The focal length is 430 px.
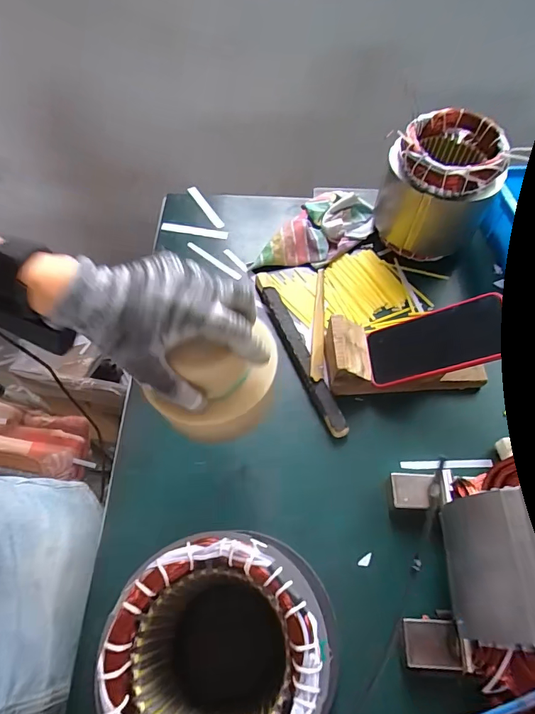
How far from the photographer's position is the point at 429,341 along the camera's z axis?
54.3cm

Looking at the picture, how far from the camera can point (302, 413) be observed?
545 mm

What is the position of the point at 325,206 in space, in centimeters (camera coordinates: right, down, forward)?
(9.2, -23.8, 68.0)

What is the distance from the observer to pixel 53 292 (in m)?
0.286

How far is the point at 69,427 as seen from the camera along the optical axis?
0.766 m

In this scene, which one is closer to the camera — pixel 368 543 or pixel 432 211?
pixel 368 543

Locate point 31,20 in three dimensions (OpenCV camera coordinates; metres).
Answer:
(-0.550, -0.783, 1.000)

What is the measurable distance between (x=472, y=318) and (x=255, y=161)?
1242mm

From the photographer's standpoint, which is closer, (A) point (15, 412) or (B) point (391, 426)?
(B) point (391, 426)

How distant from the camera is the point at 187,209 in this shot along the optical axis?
73.3cm

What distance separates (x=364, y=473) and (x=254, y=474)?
128 millimetres

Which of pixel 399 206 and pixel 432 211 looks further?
pixel 399 206

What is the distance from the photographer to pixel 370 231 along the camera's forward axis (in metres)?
0.700

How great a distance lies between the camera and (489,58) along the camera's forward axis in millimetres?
1402

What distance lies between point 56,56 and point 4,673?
1306 millimetres

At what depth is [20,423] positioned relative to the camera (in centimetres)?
75.6

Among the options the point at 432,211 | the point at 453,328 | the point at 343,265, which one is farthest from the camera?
the point at 343,265

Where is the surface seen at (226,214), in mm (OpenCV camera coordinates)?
(-70, -244, 736)

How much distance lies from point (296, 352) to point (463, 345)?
0.680 feet

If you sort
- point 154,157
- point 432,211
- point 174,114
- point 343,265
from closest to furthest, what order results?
point 432,211 < point 343,265 < point 174,114 < point 154,157

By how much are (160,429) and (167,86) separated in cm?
110.4

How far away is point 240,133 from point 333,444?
1.229 m

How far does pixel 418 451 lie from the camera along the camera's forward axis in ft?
1.710
